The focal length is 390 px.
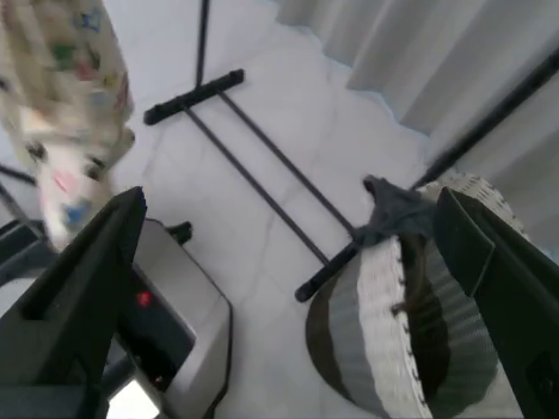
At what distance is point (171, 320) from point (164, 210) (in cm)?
43.1

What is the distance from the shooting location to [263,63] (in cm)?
146.2

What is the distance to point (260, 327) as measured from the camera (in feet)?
3.335

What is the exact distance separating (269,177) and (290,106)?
1.061ft

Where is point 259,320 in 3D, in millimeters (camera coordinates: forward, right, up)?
(1023, -53, -295)

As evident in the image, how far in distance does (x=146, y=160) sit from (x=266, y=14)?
86.7 centimetres

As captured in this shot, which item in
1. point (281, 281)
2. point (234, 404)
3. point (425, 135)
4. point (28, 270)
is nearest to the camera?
point (28, 270)

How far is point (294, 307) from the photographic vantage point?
1060 mm

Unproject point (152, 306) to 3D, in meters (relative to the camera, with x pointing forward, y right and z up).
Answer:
(0.730, -0.244, -0.186)

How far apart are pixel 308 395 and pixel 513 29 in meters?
1.123

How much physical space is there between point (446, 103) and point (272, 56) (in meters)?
0.653

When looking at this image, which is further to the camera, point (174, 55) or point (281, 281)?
point (174, 55)

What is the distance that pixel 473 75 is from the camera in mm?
1219

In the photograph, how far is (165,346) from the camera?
71.0cm

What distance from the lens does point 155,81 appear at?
1.293 meters

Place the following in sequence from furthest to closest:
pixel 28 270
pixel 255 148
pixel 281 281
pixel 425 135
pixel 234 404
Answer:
1. pixel 425 135
2. pixel 255 148
3. pixel 281 281
4. pixel 234 404
5. pixel 28 270

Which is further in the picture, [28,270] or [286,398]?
[286,398]

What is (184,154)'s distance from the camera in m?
1.187

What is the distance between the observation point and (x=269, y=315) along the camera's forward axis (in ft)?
3.392

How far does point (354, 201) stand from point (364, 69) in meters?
0.516

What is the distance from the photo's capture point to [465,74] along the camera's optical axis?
1.231 meters

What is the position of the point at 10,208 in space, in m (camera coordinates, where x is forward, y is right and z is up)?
(0.496, -0.360, 0.002)

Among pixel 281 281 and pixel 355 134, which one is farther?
pixel 355 134
